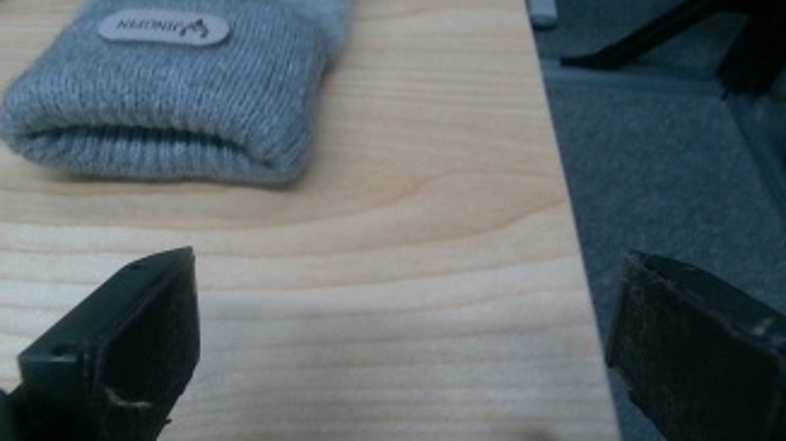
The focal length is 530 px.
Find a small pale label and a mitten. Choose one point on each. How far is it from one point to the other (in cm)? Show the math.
Small pale label: at (136, 25), depth: about 14.9 cm
Mitten: at (165, 92), depth: about 13.6 cm
Offset in the image plane: about 2.7 cm
Depth offset = 14.9 - 13.6 = 1.3 cm
Straight-line distance = sqrt(offset in the image plane^2 + depth offset^2) = sqrt(2.7^2 + 1.3^2) = 3.0 cm
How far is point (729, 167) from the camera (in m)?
1.033
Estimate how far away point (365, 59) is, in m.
0.198
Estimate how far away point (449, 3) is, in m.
0.222
